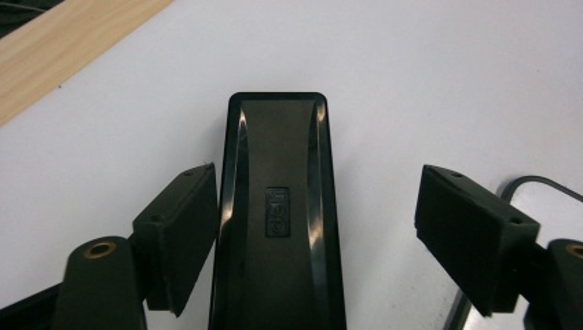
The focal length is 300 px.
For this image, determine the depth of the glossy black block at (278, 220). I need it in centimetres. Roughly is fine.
About 12 cm.
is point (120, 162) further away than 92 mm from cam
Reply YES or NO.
YES.
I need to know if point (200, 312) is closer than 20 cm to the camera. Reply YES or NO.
YES.
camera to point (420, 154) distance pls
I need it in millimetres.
About 175 mm.
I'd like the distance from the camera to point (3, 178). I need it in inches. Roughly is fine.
About 6 in.
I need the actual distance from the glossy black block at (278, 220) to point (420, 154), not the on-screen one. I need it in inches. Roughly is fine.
About 4 in.
